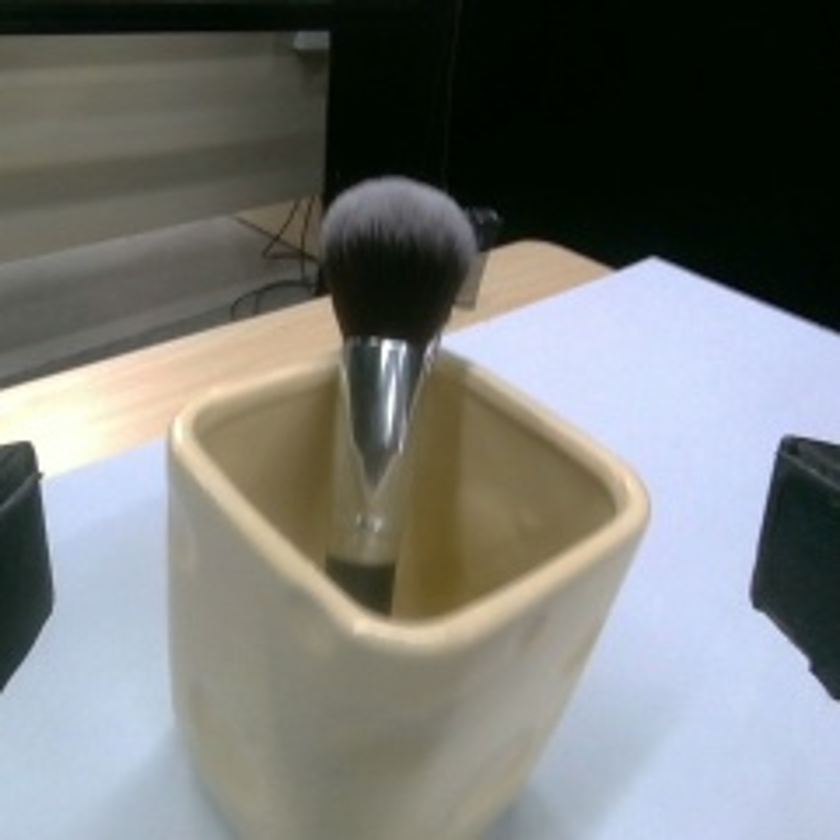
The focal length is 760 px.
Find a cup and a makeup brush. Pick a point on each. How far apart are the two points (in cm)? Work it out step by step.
Cup: at (369, 722), depth ≈ 12.6 cm
Makeup brush: at (393, 229), depth ≈ 16.6 cm
Difference across the image ≈ 9.3 cm
Depth difference = 16.6 − 12.6 = 4.0 cm
Straight-line distance = √(difference across the image² + depth difference²) = √(9.3² + 4.0²) = 10.1 cm
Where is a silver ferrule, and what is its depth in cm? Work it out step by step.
Position in the image: (383, 365)
Edges: (353, 563), (389, 342)
Span in pixels = √((389 − 353)² + (563 − 342)²) = 224 px
Physical span ≈ 5.0 cm
Distance = focal length × physical span / span in pixels = 760 × 5.0 / 224 = 17.0 cm
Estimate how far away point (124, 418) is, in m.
0.369
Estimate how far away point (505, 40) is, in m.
1.212
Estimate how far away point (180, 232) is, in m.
1.920
